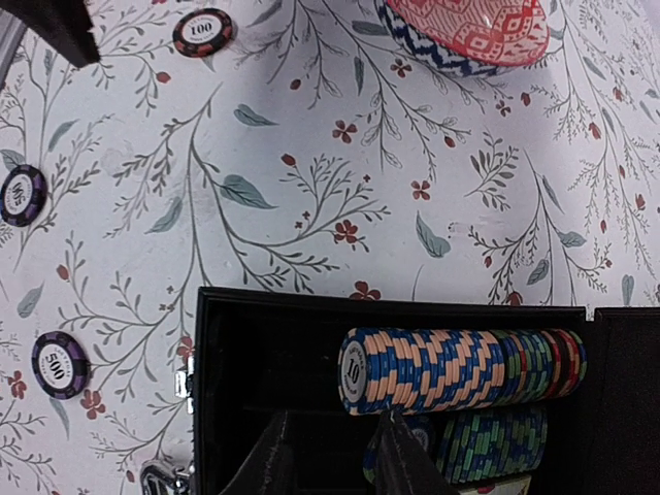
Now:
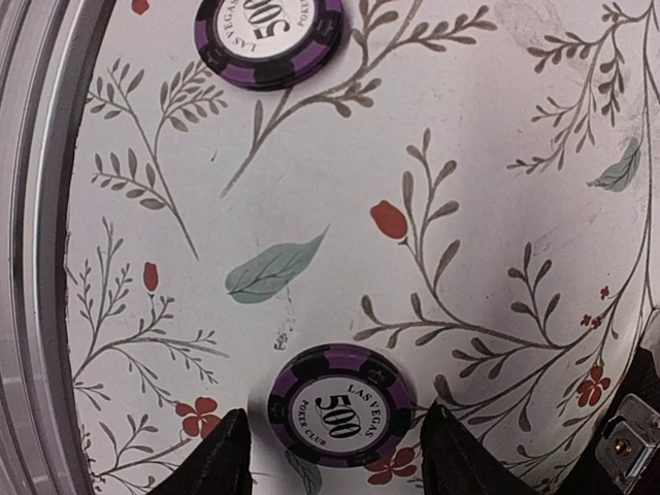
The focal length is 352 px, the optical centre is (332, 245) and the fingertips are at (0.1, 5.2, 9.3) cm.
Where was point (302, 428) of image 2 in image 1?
[44, 375]
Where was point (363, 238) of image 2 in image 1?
[55, 282]
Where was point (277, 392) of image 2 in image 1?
[33, 355]
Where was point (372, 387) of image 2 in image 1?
[62, 347]
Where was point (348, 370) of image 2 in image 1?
[52, 340]
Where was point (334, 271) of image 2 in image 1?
[48, 298]
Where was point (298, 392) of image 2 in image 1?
[39, 354]
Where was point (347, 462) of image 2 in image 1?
[65, 395]
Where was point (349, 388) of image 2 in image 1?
[55, 349]
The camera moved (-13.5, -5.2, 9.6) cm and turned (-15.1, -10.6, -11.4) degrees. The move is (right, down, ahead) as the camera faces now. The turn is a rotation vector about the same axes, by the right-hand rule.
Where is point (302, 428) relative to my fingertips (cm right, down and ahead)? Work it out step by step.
In image 1: (44, 375)
Lens distortion: too large to triangulate
Depth by eye ≈ 9.0 cm
Right of the camera ≈ -0.8 cm
Down from the camera ≈ 5.2 cm
Offset = (right, down, depth) - fingertips = (-0.8, 5.2, 9.0) - (0.1, 5.2, 9.3) = (-0.9, 0.0, -0.3) cm
Between the fingers? yes
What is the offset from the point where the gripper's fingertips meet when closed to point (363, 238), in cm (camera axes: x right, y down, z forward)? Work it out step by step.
In image 1: (55, 282)
Lens distortion: too large to triangulate
Depth by eye ≈ 8.9 cm
Right of the camera = (x - centre x) * depth / focal length = (363 - 332) * 8.9 / 352 = 0.8 cm
Down from the camera = (y - centre y) * depth / focal length = (238 - 245) * 8.9 / 352 = -0.2 cm
Offset = (right, down, depth) - fingertips = (0.8, -0.2, 8.9) - (0.1, 5.2, 9.3) = (0.7, -5.4, -0.4) cm
Between the fingers? no
